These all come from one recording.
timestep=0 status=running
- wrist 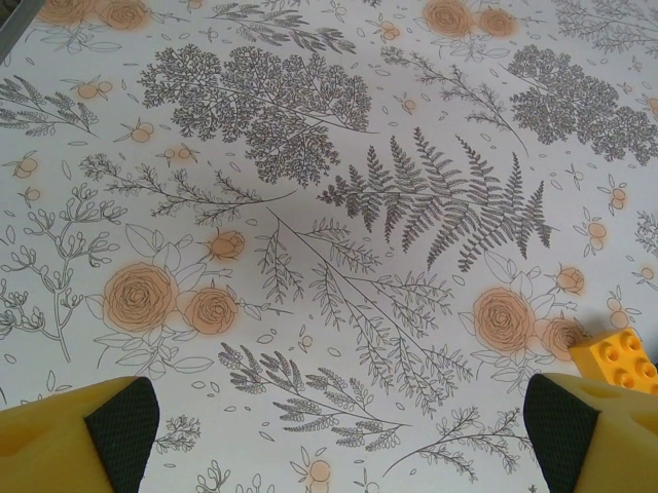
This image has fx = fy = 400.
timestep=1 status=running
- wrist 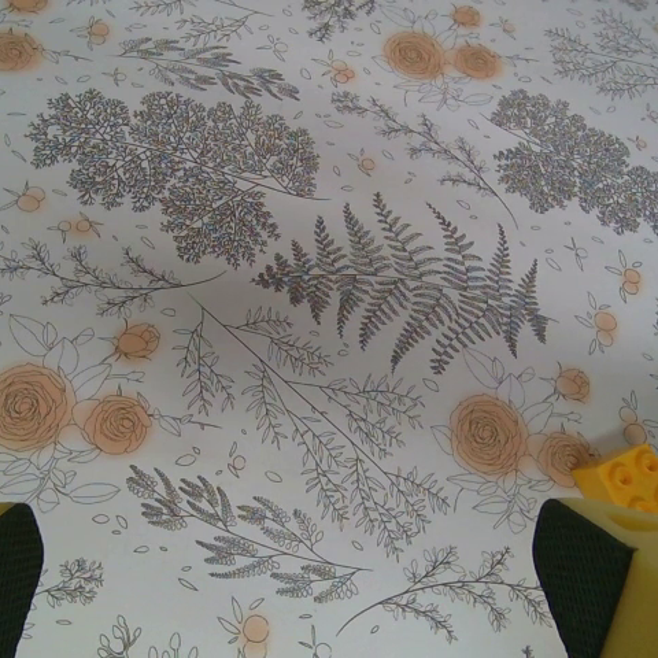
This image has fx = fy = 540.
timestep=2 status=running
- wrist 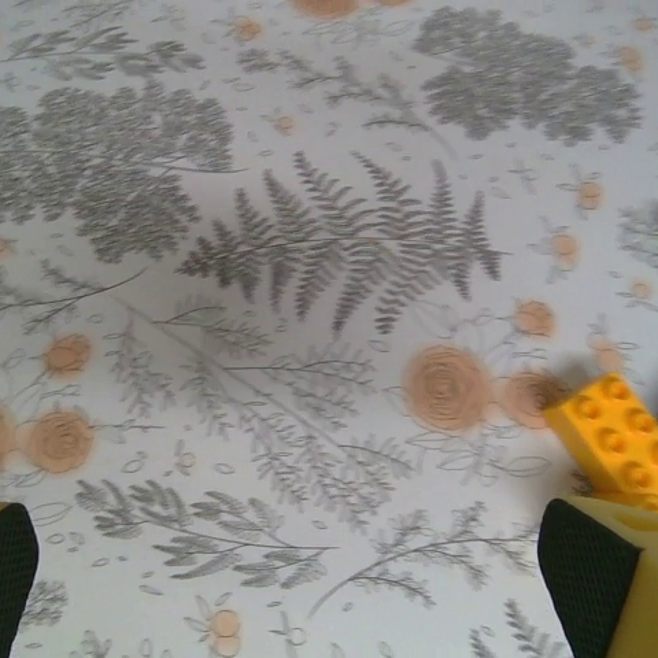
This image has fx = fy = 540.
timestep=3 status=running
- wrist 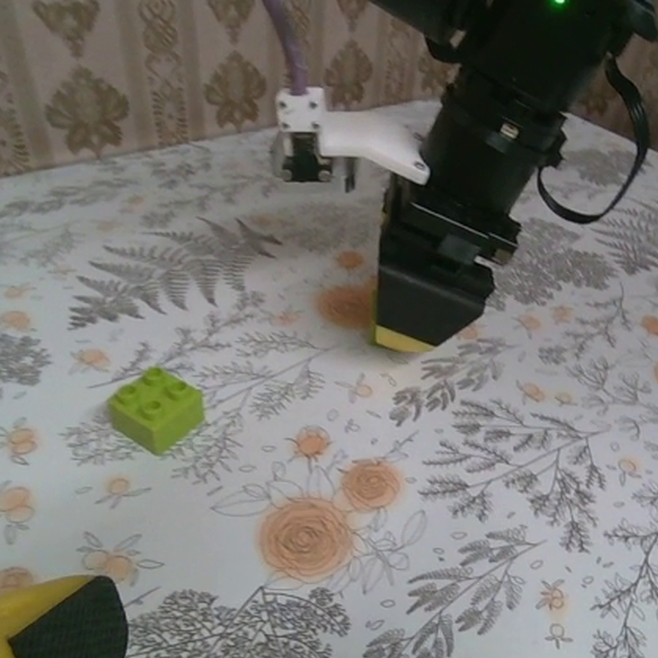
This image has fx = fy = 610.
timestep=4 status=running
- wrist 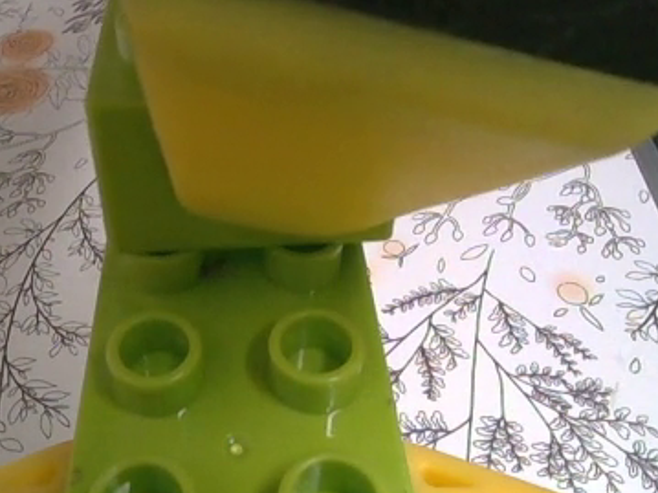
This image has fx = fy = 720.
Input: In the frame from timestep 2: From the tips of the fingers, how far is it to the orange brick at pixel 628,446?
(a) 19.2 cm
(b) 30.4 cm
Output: (a)
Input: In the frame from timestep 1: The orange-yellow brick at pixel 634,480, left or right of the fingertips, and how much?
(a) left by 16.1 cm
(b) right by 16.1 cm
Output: (b)
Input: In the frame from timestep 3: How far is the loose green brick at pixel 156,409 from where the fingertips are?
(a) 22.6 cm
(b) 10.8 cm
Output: (a)
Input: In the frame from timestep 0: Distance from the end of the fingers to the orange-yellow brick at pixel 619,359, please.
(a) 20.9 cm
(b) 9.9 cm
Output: (a)
